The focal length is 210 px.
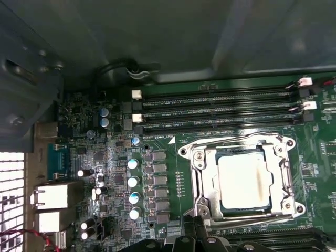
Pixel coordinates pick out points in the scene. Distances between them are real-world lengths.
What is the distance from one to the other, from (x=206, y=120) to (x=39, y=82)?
0.425ft

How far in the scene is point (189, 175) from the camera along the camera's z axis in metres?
0.180

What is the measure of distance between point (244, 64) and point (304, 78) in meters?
0.052

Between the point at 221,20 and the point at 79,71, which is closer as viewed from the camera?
the point at 221,20

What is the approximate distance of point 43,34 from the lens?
0.364 ft

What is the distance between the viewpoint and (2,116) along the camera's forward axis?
111mm

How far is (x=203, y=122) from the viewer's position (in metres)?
0.185

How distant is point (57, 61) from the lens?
135mm

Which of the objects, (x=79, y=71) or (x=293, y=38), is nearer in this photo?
(x=293, y=38)

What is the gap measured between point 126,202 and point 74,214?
0.147ft

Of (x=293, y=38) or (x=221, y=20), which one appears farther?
(x=293, y=38)

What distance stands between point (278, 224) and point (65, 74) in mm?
212

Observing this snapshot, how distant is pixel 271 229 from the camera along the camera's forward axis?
0.171 m

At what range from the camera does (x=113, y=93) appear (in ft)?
0.630

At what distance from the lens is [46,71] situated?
13.3 cm

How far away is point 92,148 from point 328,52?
0.207 meters

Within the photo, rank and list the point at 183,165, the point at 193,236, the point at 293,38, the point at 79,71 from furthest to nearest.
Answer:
the point at 183,165 > the point at 79,71 > the point at 293,38 > the point at 193,236

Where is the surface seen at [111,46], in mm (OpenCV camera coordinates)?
(-36, -52, 130)

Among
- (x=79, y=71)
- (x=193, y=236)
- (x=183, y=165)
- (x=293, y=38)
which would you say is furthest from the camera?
(x=183, y=165)

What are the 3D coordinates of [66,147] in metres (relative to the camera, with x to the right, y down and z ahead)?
(-0.091, 0.017, 0.185)

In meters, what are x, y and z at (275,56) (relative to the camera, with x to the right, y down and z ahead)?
(0.082, -0.056, 0.157)

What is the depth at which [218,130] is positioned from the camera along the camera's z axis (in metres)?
0.184

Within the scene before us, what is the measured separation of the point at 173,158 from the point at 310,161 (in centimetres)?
12.0
